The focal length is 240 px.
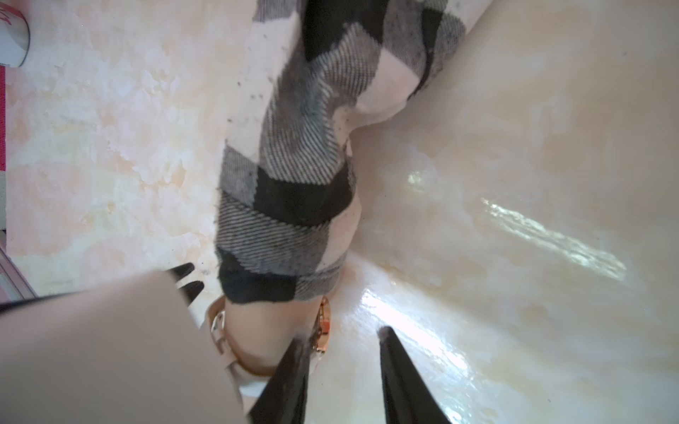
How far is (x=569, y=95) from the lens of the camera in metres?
0.090

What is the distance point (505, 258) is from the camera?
10.4 cm

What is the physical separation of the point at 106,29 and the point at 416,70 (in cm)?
27.9

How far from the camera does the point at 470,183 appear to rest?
0.348ft

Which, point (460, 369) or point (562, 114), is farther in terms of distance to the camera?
point (460, 369)

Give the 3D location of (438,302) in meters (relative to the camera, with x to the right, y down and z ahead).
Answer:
(0.049, 0.043, 0.117)

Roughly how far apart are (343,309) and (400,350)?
6.0 cm

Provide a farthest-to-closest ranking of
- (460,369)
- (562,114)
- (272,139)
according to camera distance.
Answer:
(460,369)
(562,114)
(272,139)

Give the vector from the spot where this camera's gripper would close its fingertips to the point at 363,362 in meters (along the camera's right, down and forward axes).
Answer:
(0.014, 0.031, 0.041)

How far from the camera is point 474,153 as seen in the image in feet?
0.343

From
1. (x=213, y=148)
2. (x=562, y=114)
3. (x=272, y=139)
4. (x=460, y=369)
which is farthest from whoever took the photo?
(x=213, y=148)

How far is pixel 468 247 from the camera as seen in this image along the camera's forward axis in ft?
0.357

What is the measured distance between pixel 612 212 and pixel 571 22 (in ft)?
0.222

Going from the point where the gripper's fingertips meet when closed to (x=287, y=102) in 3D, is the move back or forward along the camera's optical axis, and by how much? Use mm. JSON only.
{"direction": "back", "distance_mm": 28}

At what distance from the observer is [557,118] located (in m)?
0.092

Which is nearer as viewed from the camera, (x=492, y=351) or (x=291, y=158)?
(x=291, y=158)

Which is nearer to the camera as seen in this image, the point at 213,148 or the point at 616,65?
the point at 616,65

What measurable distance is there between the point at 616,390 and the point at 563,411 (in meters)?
0.021

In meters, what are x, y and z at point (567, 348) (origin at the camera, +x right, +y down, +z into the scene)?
(0.095, 0.054, 0.098)

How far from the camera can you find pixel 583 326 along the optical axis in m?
0.095

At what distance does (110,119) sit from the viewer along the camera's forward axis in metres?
0.217

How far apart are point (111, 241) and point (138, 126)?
11.6 centimetres

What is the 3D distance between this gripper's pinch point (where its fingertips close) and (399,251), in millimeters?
51

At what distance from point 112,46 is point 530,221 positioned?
32.4cm

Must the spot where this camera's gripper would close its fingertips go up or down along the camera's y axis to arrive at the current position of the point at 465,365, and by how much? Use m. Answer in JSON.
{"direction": "down", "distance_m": 0.020}

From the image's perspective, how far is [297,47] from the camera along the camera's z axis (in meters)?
0.067

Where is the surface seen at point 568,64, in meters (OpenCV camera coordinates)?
(0.087, -0.051, 0.089)
